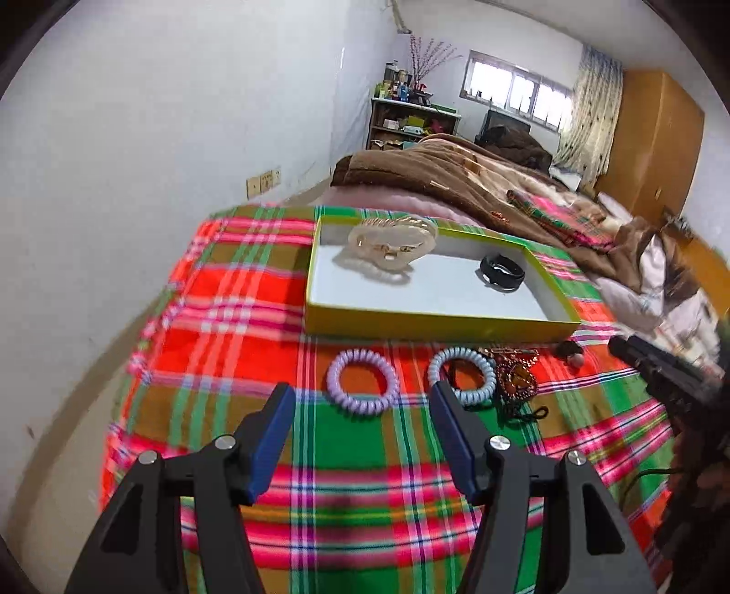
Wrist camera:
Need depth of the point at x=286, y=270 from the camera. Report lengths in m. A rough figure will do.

Estimated at 0.27 m.

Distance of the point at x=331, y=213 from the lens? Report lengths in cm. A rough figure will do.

Roughly 37 cm from the viewpoint.

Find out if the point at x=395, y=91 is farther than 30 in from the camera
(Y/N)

Y

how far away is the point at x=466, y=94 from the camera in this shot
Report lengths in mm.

1836 mm.

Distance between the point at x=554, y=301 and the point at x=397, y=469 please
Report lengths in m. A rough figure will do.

0.26 m

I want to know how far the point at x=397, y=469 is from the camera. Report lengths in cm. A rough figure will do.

About 15 cm from the camera.

